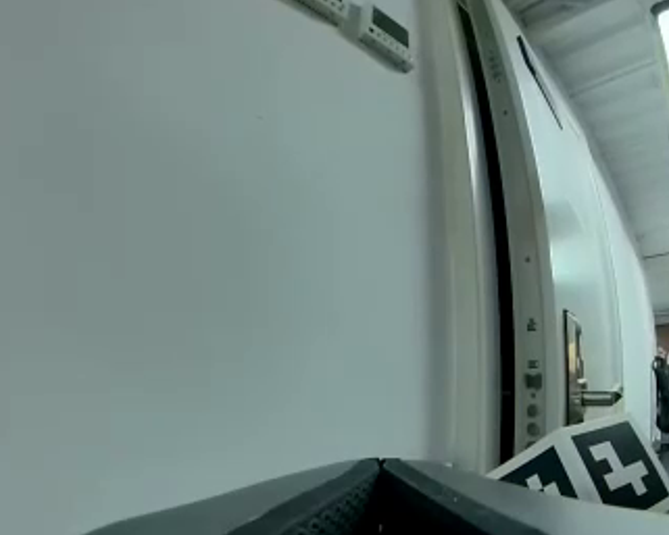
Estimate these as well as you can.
camera to point <221, 111> distance pls
(A) 411mm (B) 240mm (C) 704mm (D) 140mm
Answer: B
Point <113, 438> is how far from the camera?
(A) 104mm (B) 218mm (C) 151mm
Answer: C
Please estimate how far point <332, 329> lies from point <353, 90>.
(A) 263mm (B) 133mm
Answer: A
Which one is more in the foreground, point <353, 90> or point <332, 329>?
(A) point <332, 329> (B) point <353, 90>
Answer: A
I need the actual distance from point <113, 438> to point <480, 225>, not the on-screen one.
(A) 407mm (B) 815mm (C) 203mm
Answer: A
Find the distance between point <117, 492> and the camera.
(A) 50mm (B) 84mm (C) 141mm
Answer: C
